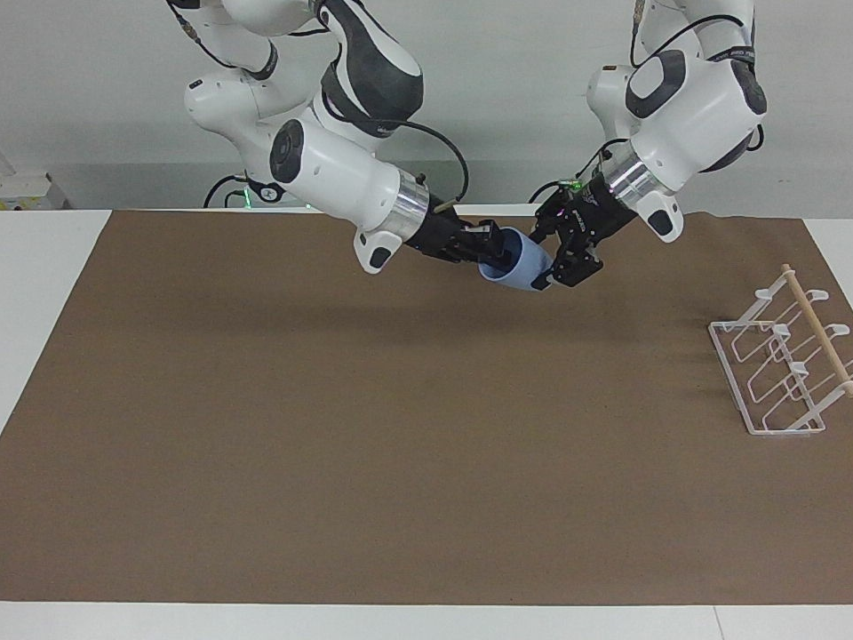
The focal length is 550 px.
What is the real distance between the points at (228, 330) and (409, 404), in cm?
38.2
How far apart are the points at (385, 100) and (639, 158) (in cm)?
30.0
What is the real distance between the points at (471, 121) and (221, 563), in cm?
145.6
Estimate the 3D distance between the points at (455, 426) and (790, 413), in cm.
59.2
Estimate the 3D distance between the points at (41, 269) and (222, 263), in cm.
36.8
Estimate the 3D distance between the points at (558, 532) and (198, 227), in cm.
96.4
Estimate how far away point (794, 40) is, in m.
1.591
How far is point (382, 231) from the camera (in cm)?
66.0
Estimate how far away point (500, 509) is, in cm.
86.3
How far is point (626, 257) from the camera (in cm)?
117.2
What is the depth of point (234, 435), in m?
0.924
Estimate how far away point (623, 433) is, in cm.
94.2
